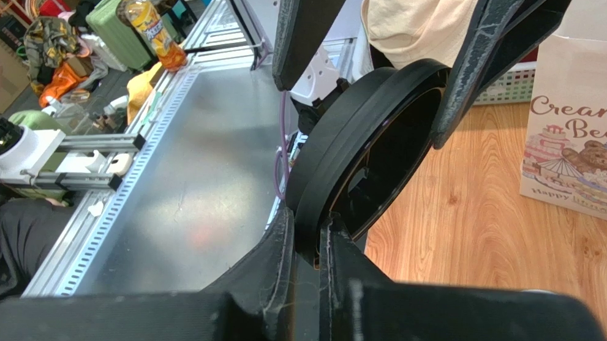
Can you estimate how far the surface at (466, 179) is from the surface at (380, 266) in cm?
18.2 cm.
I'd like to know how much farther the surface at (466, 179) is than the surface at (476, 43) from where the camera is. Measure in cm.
45.8 cm.
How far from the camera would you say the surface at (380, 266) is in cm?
54.0 cm.
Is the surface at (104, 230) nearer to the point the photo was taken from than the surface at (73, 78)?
Yes.
